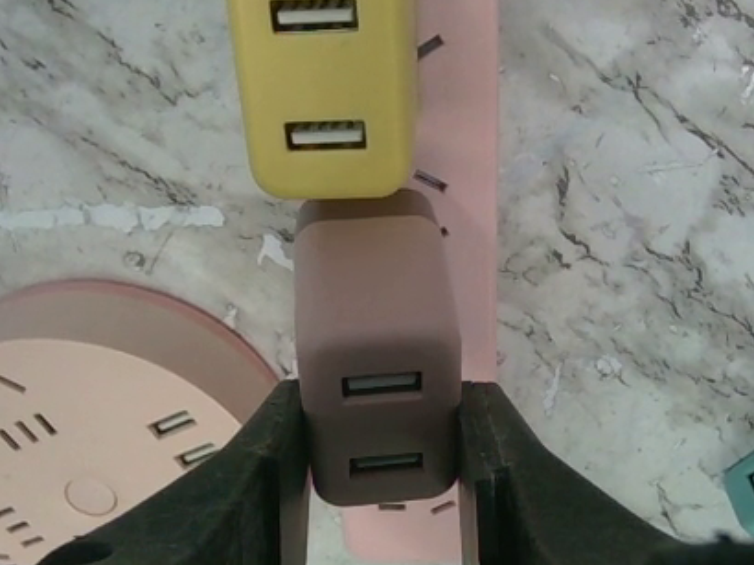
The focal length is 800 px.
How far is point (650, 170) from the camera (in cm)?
20.1
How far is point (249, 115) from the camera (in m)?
0.120
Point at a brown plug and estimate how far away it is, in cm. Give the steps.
Location: (374, 337)
Endpoints: (298, 361), (460, 340)
Size in the image = sqrt((460 - 298)^2 + (361 - 340)^2) = 163 px
Real size ≈ 2.5 cm
Distance = focal length * real size / size in the image = 800 * 2.5 / 163 = 12.3 cm
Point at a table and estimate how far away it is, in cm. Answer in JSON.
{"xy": [747, 310], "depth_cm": 22.1}
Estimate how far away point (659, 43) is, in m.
0.185
